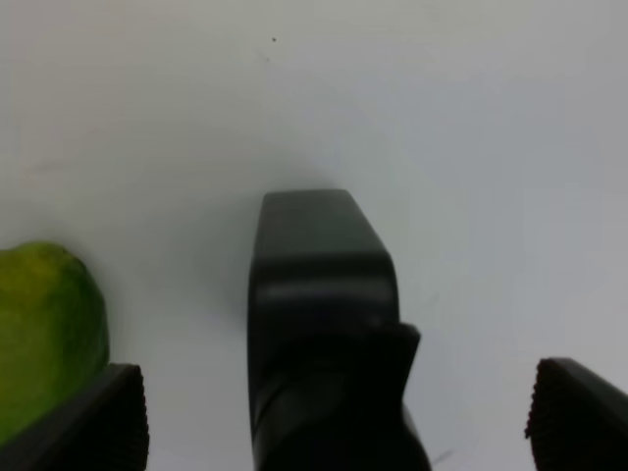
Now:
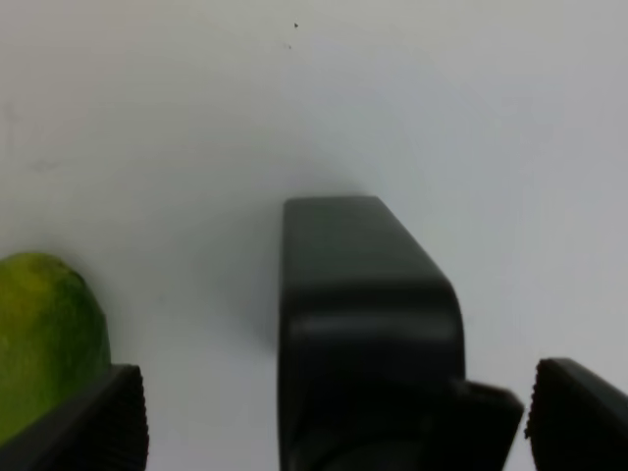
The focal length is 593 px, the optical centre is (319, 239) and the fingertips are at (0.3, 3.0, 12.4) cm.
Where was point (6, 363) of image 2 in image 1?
[18, 336]
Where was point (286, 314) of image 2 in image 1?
[253, 282]
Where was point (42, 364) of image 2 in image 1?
[49, 337]
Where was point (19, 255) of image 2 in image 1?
[28, 244]
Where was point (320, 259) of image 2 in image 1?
[284, 236]
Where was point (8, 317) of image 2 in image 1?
[19, 296]
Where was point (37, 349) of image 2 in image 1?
[45, 325]
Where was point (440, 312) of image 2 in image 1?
[379, 278]
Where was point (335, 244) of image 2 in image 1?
[300, 226]
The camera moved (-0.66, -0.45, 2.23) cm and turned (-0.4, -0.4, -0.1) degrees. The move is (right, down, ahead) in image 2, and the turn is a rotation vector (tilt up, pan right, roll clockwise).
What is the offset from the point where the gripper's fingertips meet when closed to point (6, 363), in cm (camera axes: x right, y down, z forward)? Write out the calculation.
In image 1: (18, 336)
Lens distortion: small
Without the rotation = (18, 336) rotated by (0.4, 0.4, 0.1) degrees = (23, 331)
Parallax in y = 331 - 363 = -32 px
Pixels from centre = 331 - 239 = 92 px
Depth = (focal length · move down - pixels from centre · move ahead) / parallax = (593 · (-0.45) - 92 · 2.23) / (-32) = (-266.85 - 205.16) / (-32) = -472.01 / (-32) = 14.8 cm
Right of the camera = (x - centre x) · depth / focal length = (6 - 319) · 14.8 / 593 = -7.8 cm
Down from the camera = (y - centre y) · depth / focal length = (363 - 239) · 14.8 / 593 = 3.1 cm
Offset = (right, down, depth) - fingertips = (-7.8, 3.1, 14.8) - (0.3, 3.0, 12.4) = (-8.1, 0.1, 2.4) cm
Between the fingers? no
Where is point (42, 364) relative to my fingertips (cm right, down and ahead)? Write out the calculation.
In image 1: (49, 337)
Lens distortion: small
Without the rotation = (49, 337) rotated by (0.4, 0.4, 0.1) degrees = (54, 332)
Parallax in y = 332 - 364 = -32 px
Pixels from centre = 332 - 239 = 93 px
Depth = (focal length · move down - pixels from centre · move ahead) / parallax = (593 · (-0.45) - 93 · 2.23) / (-32) = (-266.85 - 207.39) / (-32) = -474.24 / (-32) = 14.8 cm
Right of the camera = (x - centre x) · depth / focal length = (42 - 319) · 14.8 / 593 = -6.9 cm
Down from the camera = (y - centre y) · depth / focal length = (364 - 239) · 14.8 / 593 = 3.1 cm
Offset = (right, down, depth) - fingertips = (-6.9, 3.1, 14.8) - (0.3, 3.0, 12.4) = (-7.2, 0.1, 2.4) cm
Between the fingers? no
